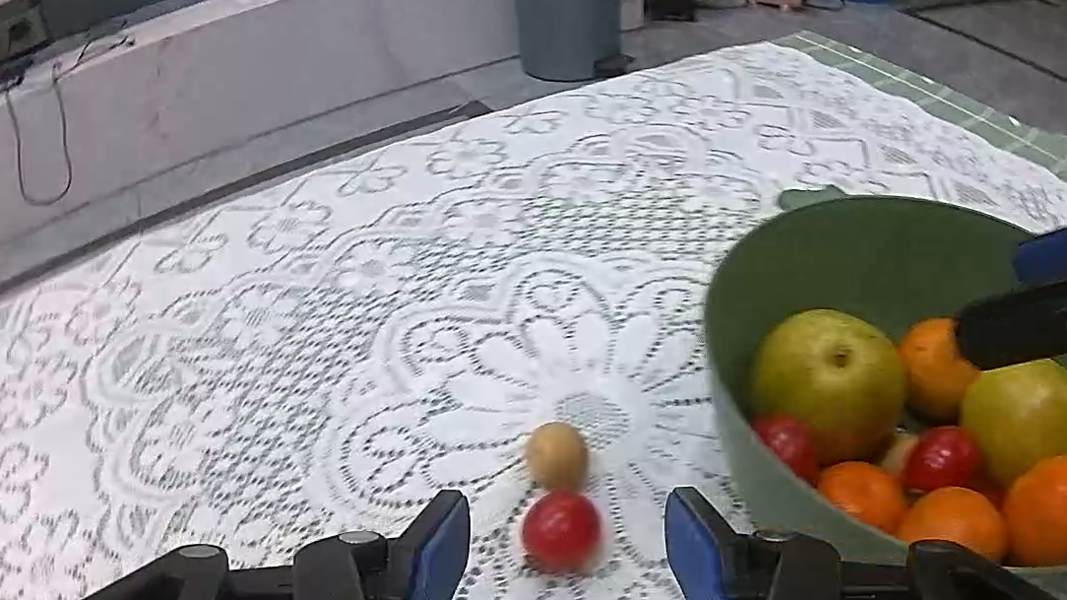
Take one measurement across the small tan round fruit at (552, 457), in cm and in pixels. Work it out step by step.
Actual size ≈ 2.6 cm
Opposite edges: (524, 457), (589, 457)
Size in pixels = 589 - 524 = 65 px
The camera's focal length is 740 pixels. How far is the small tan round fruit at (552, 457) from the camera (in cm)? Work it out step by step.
Distance from the camera = focal length × actual size / size in pixels = 740 × 2.6 / 65 = 29.6 cm
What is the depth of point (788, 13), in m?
2.107
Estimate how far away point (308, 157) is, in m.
1.477
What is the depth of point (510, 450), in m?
0.316
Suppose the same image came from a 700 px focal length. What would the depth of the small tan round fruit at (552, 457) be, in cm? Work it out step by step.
Distance from the camera = focal length × actual size / size in pixels = 700 × 2.6 / 65 = 28.0 cm
